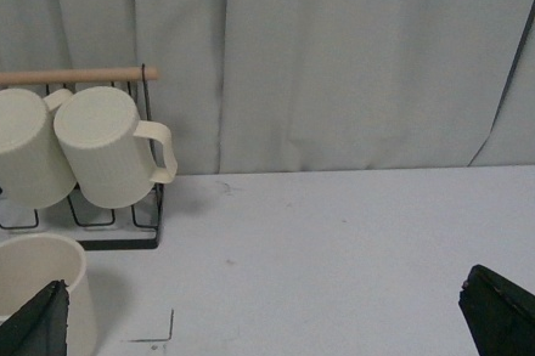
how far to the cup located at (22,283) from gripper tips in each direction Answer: You'd move 6.5in to the left, 8.6in down and 9.3in forward.
